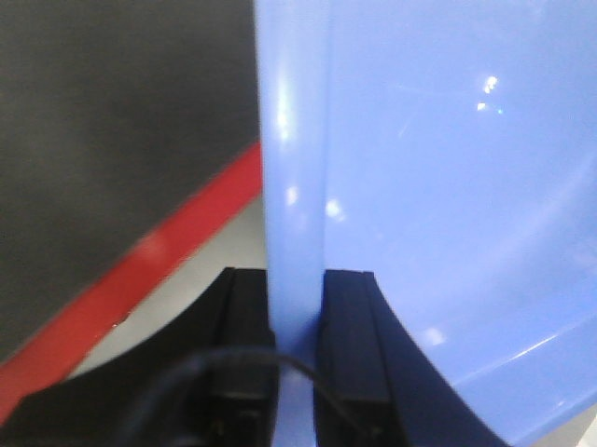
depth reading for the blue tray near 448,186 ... 19.8 cm
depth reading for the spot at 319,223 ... 9.0 cm
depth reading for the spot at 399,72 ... 17.4 cm
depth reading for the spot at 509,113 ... 18.4 cm
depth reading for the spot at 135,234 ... 28.8 cm
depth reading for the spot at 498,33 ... 17.1 cm
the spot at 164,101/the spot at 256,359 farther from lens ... the spot at 164,101
